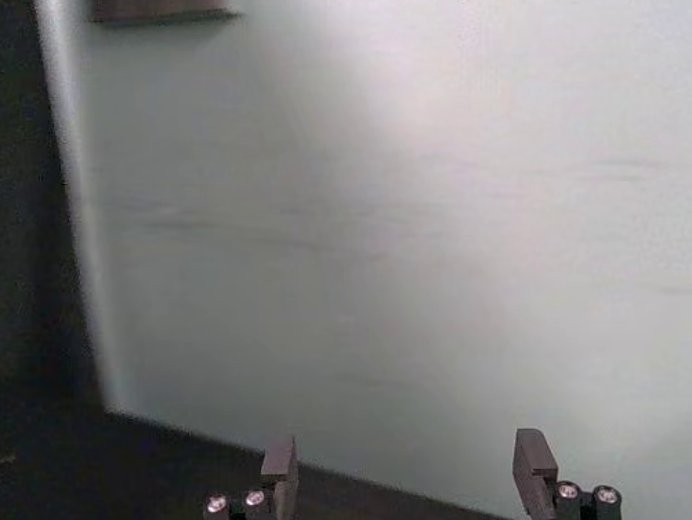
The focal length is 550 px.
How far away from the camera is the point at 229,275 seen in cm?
87.3

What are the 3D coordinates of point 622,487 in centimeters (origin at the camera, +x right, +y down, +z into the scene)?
(35.5, 29.2, 68.6)

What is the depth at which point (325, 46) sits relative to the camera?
732mm

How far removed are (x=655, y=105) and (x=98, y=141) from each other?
83.8 centimetres

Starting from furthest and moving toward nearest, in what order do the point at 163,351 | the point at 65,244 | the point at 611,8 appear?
the point at 163,351, the point at 65,244, the point at 611,8

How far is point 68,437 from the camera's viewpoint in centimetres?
55.4

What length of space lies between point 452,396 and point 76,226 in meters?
0.633

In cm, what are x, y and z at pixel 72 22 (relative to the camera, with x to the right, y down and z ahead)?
(-45.1, -39.1, 89.9)

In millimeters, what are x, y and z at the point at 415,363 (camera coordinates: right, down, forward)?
(98, 146, 771)

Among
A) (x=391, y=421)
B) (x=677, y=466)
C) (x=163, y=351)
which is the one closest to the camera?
(x=677, y=466)

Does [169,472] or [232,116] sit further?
[232,116]

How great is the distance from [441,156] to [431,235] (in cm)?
10.5

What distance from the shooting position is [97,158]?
93.7 centimetres

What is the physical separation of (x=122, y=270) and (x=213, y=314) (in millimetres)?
198

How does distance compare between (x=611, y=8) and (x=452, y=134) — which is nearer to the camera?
(x=611, y=8)

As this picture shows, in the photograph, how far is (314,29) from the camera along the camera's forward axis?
0.734 m

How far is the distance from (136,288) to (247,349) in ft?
0.786

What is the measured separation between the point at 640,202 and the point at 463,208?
20.7 centimetres

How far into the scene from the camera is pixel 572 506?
4.92 inches

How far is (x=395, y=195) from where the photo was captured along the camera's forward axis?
2.404 feet

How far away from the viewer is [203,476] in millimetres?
492

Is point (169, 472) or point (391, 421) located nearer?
point (169, 472)

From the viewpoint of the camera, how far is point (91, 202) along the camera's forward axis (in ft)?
3.157
